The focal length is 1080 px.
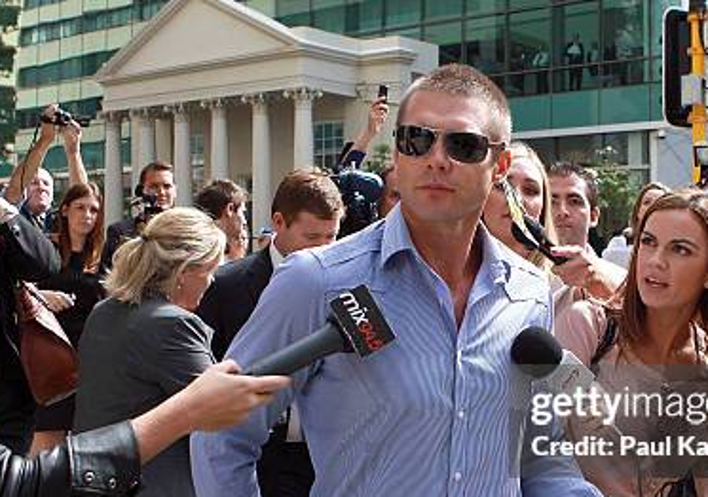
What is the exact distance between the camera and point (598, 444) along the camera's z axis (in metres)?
3.09

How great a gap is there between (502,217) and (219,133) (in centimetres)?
5275

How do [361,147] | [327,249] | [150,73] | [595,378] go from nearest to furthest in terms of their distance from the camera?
[327,249] < [595,378] < [361,147] < [150,73]

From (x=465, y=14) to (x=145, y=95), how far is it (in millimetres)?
20288

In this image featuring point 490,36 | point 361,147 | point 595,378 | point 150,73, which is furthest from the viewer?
point 150,73

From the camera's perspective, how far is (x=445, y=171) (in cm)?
252

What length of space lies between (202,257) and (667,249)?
1.77 m

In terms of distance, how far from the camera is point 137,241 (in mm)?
4235

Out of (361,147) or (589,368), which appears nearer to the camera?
(589,368)

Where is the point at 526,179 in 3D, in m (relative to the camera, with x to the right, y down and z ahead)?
(0.75, -0.30, 4.66)

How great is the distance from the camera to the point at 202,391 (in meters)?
2.07

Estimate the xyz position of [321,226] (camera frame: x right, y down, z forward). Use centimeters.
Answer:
(-15, -10, 508)

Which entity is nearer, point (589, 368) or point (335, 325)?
point (335, 325)

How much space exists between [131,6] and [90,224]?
58.9 m

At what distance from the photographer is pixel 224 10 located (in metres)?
54.0

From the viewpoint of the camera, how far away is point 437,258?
262cm

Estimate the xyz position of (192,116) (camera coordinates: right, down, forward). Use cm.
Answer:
(-878, -718, 5963)

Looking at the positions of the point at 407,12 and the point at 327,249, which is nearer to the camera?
the point at 327,249

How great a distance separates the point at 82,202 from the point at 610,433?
4.83 m

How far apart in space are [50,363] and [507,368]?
9.42 ft

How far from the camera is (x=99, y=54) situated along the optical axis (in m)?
65.2

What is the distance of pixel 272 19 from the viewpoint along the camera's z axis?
177ft

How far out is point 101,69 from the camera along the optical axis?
61.8 m
